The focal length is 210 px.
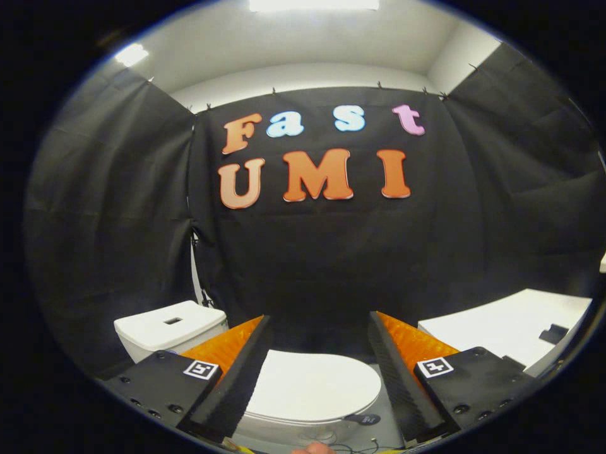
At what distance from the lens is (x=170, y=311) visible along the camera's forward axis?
1.658ft

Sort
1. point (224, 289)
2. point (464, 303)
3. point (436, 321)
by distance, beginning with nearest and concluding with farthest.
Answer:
point (436, 321)
point (464, 303)
point (224, 289)

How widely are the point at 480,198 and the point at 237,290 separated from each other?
162.0cm

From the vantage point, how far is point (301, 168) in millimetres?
1080

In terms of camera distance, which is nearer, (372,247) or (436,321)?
(436,321)

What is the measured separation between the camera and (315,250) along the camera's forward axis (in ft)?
3.439

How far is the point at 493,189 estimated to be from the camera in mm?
846

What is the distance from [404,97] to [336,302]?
160.9cm

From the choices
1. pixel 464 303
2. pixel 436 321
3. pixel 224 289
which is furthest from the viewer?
pixel 224 289

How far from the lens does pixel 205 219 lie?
1.234 metres

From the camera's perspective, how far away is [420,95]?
1.031 m

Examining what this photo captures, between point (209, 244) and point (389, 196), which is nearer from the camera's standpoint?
point (389, 196)

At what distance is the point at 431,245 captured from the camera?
92.9 centimetres

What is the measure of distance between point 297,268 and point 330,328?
44.1cm

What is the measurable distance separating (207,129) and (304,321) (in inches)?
65.32

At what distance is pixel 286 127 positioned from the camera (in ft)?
3.754

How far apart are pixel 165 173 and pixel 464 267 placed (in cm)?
193.4

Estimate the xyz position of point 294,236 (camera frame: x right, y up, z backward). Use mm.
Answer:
(-45, -58, -1076)

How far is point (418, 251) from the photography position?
94.1 centimetres

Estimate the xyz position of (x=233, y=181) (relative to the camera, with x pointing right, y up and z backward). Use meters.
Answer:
(-0.425, 0.321, -1.190)

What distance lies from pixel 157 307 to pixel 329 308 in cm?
95.9

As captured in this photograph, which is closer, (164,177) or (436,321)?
(436,321)

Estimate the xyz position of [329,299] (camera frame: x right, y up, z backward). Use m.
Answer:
(0.133, -0.442, -1.026)
